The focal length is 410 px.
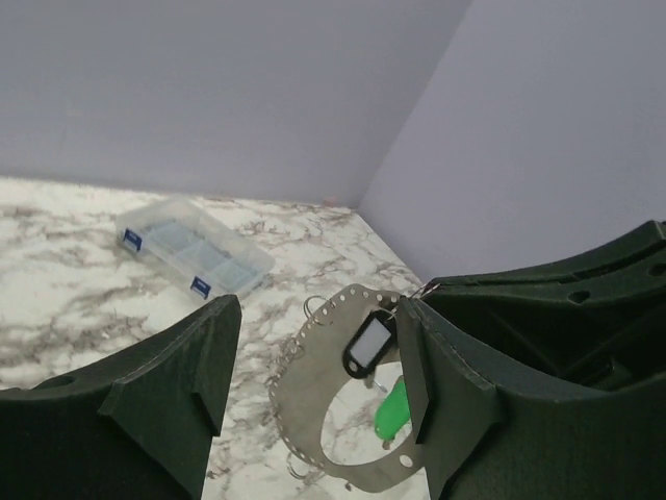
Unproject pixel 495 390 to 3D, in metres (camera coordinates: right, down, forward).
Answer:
(0.027, 0.022, 0.068)

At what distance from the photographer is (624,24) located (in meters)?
0.65

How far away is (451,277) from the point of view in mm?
240

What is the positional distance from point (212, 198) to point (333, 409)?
1.552 ft

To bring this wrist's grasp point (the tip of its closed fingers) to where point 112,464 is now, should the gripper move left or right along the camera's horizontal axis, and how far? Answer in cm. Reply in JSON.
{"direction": "left", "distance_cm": 3.0}

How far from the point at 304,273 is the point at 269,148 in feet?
0.87

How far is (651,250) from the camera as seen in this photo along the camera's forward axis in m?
0.19

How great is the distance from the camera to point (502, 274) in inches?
8.94

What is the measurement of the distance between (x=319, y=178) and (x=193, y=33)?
1.366 ft

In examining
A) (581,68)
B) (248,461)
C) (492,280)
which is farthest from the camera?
(581,68)

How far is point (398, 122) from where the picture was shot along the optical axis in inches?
37.58

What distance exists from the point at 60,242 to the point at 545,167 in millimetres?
794

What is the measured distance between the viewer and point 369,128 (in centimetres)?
91.9

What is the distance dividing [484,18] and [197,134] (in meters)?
0.62

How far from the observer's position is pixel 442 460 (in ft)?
0.30

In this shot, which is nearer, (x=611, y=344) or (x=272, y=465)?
(x=611, y=344)

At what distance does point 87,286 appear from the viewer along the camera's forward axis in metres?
0.50

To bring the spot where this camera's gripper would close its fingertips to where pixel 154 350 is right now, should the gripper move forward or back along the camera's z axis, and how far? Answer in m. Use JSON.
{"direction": "back", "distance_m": 0.056}

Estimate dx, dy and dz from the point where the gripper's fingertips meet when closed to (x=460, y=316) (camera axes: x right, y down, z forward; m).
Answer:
(0.077, 0.016, 0.083)

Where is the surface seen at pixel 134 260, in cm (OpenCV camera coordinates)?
(-28.3, 0.8, 56.8)

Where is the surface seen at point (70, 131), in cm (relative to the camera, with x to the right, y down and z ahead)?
(-39.1, -18.1, 59.3)

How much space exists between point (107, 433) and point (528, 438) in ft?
0.21

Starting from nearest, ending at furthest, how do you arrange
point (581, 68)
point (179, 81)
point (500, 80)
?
1. point (179, 81)
2. point (581, 68)
3. point (500, 80)

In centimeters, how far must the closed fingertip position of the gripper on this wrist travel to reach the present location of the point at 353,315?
10.3

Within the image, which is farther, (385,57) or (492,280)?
(385,57)

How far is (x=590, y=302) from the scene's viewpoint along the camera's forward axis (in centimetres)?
18.7

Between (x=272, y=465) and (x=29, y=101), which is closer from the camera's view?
(x=272, y=465)
